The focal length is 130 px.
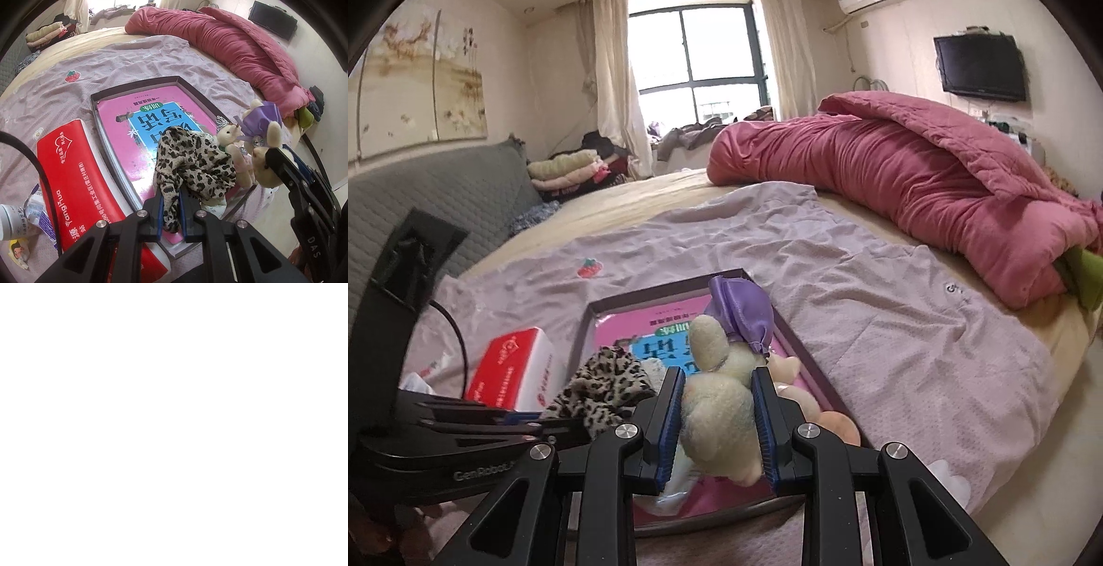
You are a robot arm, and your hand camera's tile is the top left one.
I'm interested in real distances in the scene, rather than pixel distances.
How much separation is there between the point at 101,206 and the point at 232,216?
0.612ft

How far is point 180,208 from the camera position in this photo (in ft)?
0.32

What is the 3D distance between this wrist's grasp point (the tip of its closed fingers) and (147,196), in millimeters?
62

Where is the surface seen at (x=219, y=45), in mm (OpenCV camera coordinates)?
(238, -539, 488)

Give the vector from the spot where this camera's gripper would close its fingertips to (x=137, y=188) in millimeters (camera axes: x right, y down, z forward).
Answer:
(-49, 16, 47)

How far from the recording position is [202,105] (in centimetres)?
29.3

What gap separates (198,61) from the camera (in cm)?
46.6

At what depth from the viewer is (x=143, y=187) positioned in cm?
18.0

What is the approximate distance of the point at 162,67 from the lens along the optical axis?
0.36 meters

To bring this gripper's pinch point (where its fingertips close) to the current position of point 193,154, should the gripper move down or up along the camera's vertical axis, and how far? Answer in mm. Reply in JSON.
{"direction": "up", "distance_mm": 32}

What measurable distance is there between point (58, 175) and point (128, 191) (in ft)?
0.33

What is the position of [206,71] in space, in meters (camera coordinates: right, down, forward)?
(0.117, -0.272, 0.385)

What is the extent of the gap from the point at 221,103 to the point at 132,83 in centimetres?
23.0

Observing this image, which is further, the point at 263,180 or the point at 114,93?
the point at 114,93

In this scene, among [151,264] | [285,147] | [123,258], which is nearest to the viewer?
[123,258]

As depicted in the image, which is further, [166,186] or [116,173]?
[116,173]

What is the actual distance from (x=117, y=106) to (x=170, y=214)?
0.761 feet

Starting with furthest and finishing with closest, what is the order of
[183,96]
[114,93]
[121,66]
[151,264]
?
1. [121,66]
2. [183,96]
3. [114,93]
4. [151,264]

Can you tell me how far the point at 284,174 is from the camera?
0.09 metres

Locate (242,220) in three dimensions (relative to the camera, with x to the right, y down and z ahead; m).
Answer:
(0.043, 0.043, 0.066)

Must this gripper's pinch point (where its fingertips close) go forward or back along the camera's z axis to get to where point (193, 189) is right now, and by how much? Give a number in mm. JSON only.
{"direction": "back", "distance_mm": 19}

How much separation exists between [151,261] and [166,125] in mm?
217

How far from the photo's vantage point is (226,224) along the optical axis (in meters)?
0.07

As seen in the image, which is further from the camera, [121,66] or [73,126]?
[121,66]

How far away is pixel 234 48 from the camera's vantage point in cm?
43.2

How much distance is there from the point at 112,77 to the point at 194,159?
13.00 inches

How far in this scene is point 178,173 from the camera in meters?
0.12
